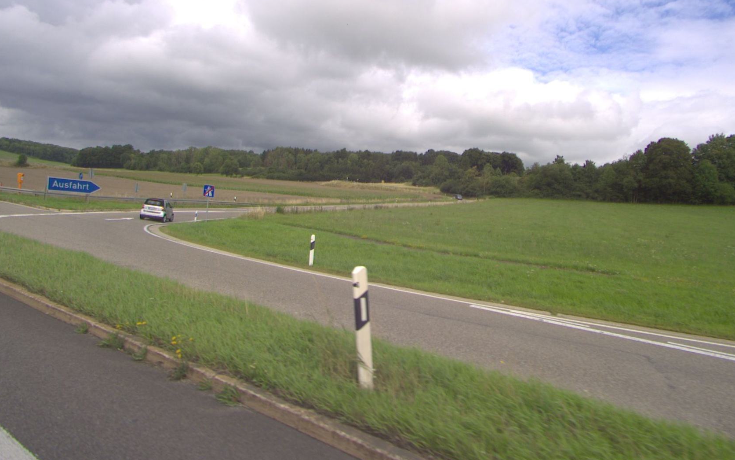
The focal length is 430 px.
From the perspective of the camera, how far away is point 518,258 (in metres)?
19.5

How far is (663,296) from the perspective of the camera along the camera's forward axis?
41.0 ft

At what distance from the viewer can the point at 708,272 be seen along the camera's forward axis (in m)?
18.6

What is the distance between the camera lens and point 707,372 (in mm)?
6081

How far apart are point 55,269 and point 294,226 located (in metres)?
22.6

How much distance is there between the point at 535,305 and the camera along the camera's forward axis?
10685mm

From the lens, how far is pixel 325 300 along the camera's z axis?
27.7 ft

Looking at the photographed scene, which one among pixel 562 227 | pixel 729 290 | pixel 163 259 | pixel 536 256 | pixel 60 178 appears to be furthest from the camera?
pixel 562 227

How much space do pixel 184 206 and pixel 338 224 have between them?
22160 millimetres

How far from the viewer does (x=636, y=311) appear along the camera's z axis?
33.9 ft

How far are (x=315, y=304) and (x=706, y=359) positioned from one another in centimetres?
664

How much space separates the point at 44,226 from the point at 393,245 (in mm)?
14170

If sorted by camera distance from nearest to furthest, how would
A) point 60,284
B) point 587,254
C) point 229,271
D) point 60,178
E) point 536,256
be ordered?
point 60,284 < point 229,271 < point 536,256 < point 587,254 < point 60,178

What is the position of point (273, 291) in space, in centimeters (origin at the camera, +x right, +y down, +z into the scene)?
(-188, 120, 885)

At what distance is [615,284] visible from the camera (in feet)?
45.8

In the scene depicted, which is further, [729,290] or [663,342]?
[729,290]

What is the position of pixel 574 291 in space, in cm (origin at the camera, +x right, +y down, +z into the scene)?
(615, 175, 1256)

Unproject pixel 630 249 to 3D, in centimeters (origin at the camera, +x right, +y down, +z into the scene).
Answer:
(1685, 118, 2689)

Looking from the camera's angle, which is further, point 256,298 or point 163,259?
point 163,259

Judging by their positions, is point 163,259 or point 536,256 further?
point 536,256

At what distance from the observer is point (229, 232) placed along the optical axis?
77.6ft

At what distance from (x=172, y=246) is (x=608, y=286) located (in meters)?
14.9

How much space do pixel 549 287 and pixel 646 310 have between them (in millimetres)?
2801
